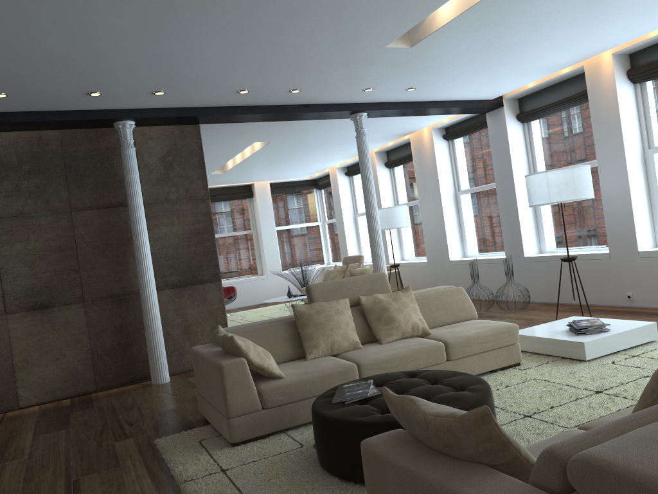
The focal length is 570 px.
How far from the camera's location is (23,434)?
4930 mm

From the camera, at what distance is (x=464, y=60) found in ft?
19.9

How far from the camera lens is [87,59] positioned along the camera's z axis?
15.0 feet

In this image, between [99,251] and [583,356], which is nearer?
[583,356]

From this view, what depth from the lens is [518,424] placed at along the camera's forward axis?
346cm

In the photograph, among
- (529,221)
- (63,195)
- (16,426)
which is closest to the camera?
(16,426)

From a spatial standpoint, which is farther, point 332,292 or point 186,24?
point 332,292

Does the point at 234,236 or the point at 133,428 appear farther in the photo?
the point at 234,236

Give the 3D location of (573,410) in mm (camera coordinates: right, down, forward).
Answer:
(1542, 1027, 3594)

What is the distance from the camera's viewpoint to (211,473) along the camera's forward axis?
336 centimetres

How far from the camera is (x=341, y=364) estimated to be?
165 inches

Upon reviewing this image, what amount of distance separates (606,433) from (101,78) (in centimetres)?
491

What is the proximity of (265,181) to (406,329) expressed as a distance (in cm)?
986

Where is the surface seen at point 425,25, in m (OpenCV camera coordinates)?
(0.87, -2.01, 5.16)

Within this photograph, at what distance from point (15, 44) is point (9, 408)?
147 inches

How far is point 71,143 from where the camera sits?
6.27m

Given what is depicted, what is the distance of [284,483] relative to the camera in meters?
3.09

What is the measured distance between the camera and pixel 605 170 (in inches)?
273

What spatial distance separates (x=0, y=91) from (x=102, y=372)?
120 inches

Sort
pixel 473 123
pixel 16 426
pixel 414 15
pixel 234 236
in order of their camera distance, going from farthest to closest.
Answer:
pixel 234 236
pixel 473 123
pixel 16 426
pixel 414 15

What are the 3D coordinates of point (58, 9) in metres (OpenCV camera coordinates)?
(-1.74, -1.52, 3.65)

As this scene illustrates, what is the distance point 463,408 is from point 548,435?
70cm

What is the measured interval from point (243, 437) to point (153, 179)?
3.78m
